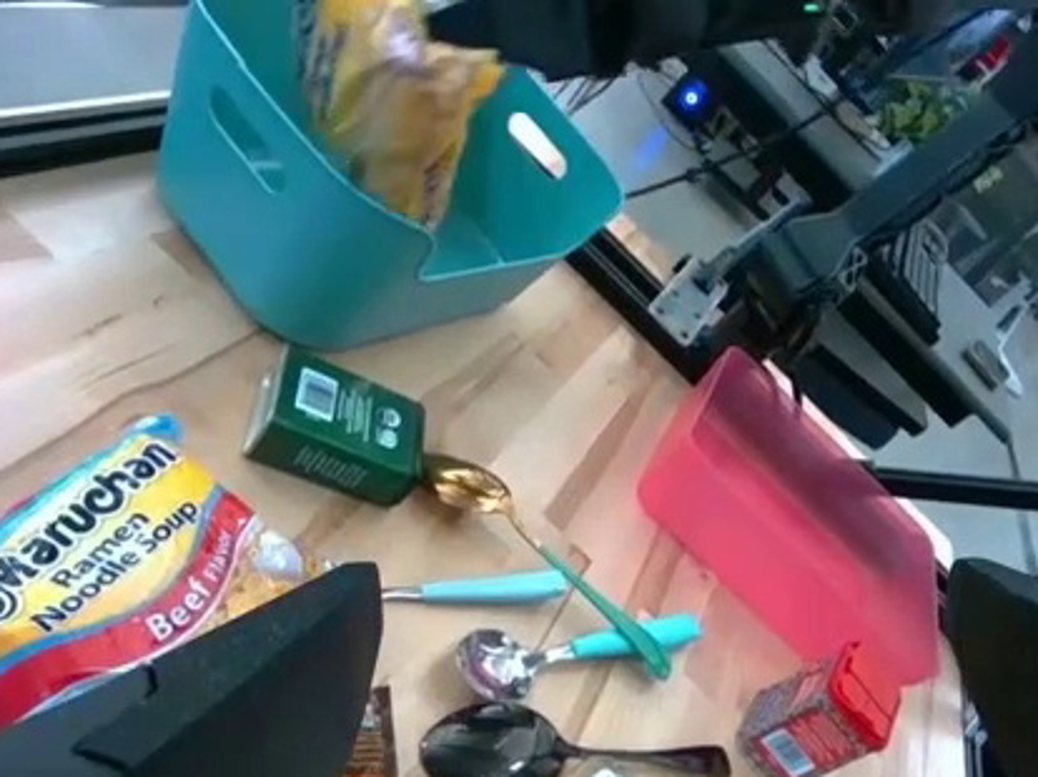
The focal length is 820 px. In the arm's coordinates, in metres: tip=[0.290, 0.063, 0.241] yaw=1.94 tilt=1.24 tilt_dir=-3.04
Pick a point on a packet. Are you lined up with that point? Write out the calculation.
Packet: pixel (131, 557)
Where the gripper would land if it went straight down: below the image
Gap right in the image ~ -0.056 m
Gap up in the image ~ 0.115 m
Image right, in the arm's axes = (cos(yaw), sin(yaw)) = (cos(1.94), sin(1.94)) = (-0.361, 0.933)
Image up, in the arm's axes = (-sin(yaw), cos(yaw)) = (-0.933, -0.361)
Move = gap right * image right + gap up * image up = -0.056 * (-0.361, 0.933) + 0.115 * (-0.933, -0.361) = (-0.087, -0.094) m
Target = tip + move = (0.290, 0.063) + (-0.087, -0.094) = (0.203, -0.031) m
Distance to move = sqrt((-0.087)**2 + (-0.094)**2) = 0.128 m
Lined up (within 0.02 m)? 0.128 >= 0.02, so no
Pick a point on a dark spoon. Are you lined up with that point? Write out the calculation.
Dark spoon: pixel (495, 753)
Where the gripper would land if it went straight down: below the image
Gap right in the image ~ 0.118 m
Gap up in the image ~ 0.106 m
Image right, in the arm's axes = (cos(yaw), sin(yaw)) = (cos(1.94), sin(1.94)) = (-0.361, 0.933)
Image up, in the arm's axes = (-sin(yaw), cos(yaw)) = (-0.933, -0.361)
Move = gap right * image right + gap up * image up = 0.118 * (-0.361, 0.933) + 0.106 * (-0.933, -0.361) = (-0.141, 0.072) m
Target = tip + move = (0.290, 0.063) + (-0.141, 0.072) = (0.149, 0.135) m
Distance to move = sqrt((-0.141)**2 + 0.072**2) = 0.158 m
Lined up (within 0.02 m)? 0.158 >= 0.02, so no
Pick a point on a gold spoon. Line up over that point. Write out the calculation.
Gold spoon: pixel (462, 482)
Where the gripper would land if it went straight down: below the image
Gap right in the image ~ 0.077 m
Gap up in the image ~ 0.248 m
Image right, in the arm's axes = (cos(yaw), sin(yaw)) = (cos(1.94), sin(1.94)) = (-0.361, 0.933)
Image up, in the arm's axes = (-sin(yaw), cos(yaw)) = (-0.933, -0.361)
Move = gap right * image right + gap up * image up = 0.077 * (-0.361, 0.933) + 0.248 * (-0.933, -0.361) = (-0.259, -0.018) m
Target = tip + move = (0.290, 0.063) + (-0.259, -0.018) = (0.031, 0.045) m
Distance to move = sqrt((-0.259)**2 + (-0.018)**2) = 0.260 m
Lined up already (within 0.02 m)? 0.260 >= 0.02, so no
